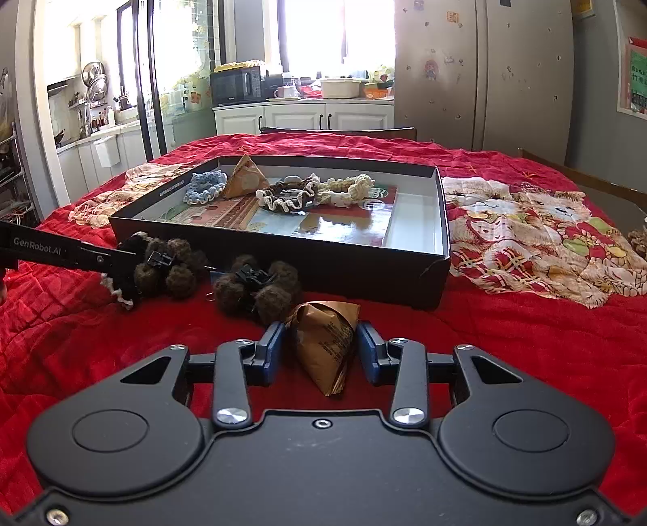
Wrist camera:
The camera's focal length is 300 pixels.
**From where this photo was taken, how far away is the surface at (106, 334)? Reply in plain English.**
The surface at (106, 334) appears at a camera distance of 17.1 cm.

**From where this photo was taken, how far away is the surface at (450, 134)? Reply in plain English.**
The surface at (450, 134) appears at a camera distance of 125.2 cm.

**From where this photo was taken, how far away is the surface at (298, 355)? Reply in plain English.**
The surface at (298, 355) appears at a camera distance of 13.2 cm.

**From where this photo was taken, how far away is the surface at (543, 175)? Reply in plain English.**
The surface at (543, 175) appears at a camera distance of 44.4 cm.

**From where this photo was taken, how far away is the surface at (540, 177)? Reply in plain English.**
The surface at (540, 177) appears at a camera distance of 43.1 cm.

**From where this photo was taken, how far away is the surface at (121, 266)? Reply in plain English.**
The surface at (121, 266) appears at a camera distance of 18.9 cm.

